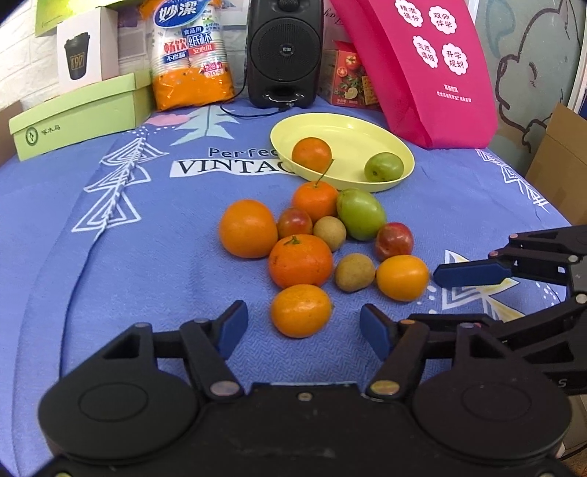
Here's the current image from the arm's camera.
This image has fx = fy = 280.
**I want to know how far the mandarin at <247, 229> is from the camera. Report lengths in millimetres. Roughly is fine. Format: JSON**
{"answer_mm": 183}

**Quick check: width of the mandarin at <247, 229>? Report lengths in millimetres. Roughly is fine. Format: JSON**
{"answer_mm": 41}

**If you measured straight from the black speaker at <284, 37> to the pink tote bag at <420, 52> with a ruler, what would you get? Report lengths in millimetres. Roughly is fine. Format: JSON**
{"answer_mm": 240}

